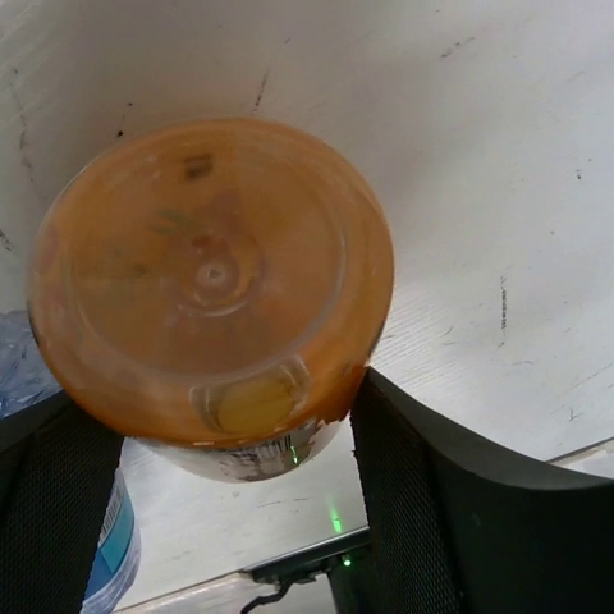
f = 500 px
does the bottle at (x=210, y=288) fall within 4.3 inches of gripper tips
Yep
